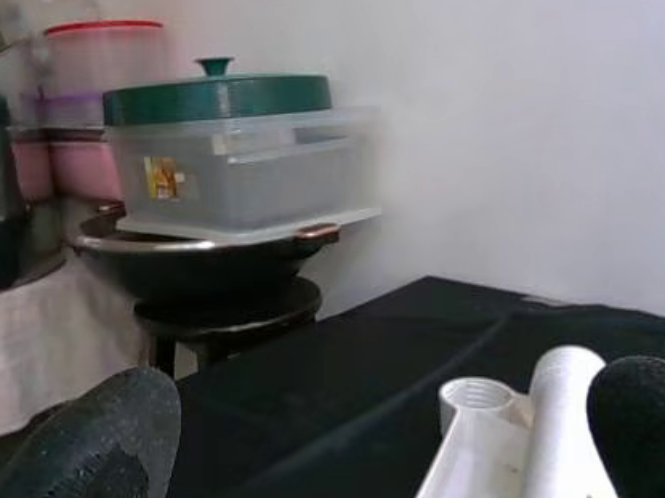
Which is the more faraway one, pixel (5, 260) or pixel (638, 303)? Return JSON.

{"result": "pixel (5, 260)"}

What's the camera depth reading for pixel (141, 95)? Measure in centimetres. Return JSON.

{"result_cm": 87.5}

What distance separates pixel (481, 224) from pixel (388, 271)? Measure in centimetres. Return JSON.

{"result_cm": 16.7}

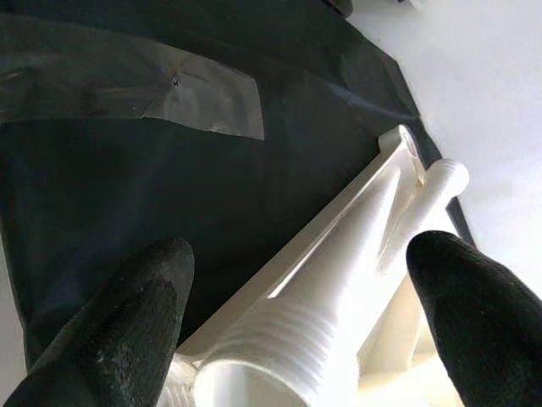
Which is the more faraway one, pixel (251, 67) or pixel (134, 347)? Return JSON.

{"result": "pixel (251, 67)"}

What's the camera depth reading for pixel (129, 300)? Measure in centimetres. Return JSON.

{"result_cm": 6.7}

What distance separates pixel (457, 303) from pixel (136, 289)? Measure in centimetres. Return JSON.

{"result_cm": 6.8}

